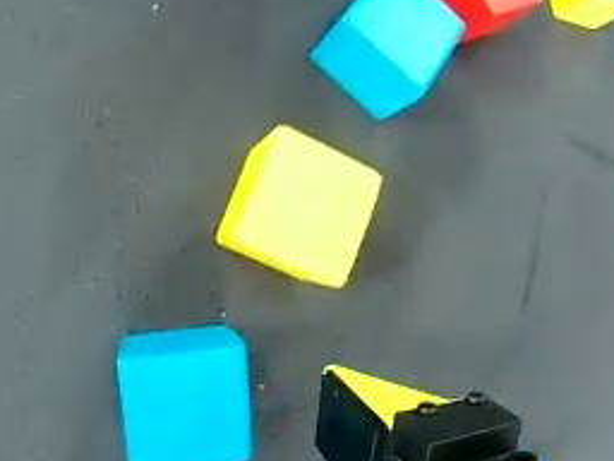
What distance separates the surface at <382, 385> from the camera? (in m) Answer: about 0.100 m
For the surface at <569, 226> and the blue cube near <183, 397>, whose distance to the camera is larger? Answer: the surface at <569, 226>
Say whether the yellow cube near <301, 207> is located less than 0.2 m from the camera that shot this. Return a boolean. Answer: true
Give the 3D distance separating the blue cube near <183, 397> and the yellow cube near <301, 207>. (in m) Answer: about 0.050 m
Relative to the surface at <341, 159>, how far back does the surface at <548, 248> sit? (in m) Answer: about 0.057 m
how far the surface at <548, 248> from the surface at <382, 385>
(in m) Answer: about 0.109 m
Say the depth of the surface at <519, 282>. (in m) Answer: about 0.171 m
